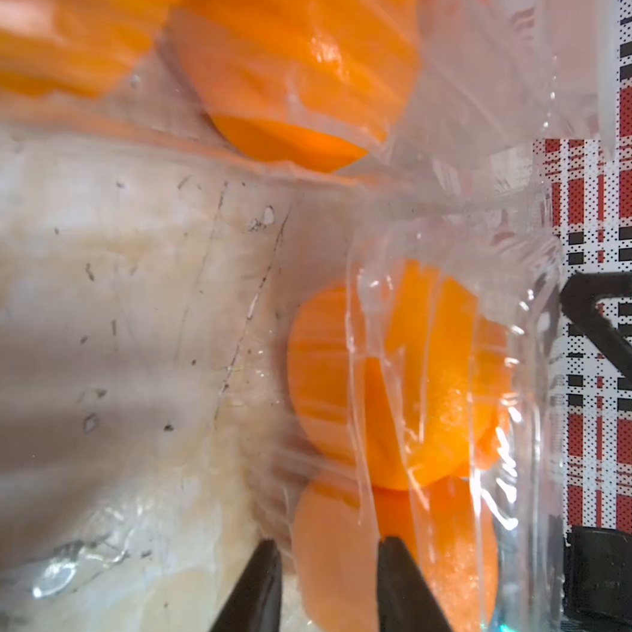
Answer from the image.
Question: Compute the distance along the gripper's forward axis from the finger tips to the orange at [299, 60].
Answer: approx. 2.0 in

